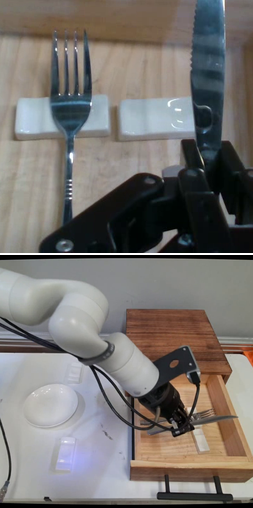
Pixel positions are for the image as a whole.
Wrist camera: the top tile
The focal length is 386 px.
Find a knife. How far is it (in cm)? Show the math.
Position in the image: (208, 68)
Edges: (192, 63), (224, 64)
Apparent size = √((224 - 192)² + (64 - 63)²) = 32 px
Actual size ≈ 1.4 cm
Distance = focal length · actual size / apparent size = 386 · 1.4 / 32 = 16.9 cm
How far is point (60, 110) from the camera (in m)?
0.31
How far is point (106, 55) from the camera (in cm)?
35.7
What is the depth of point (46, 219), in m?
0.30
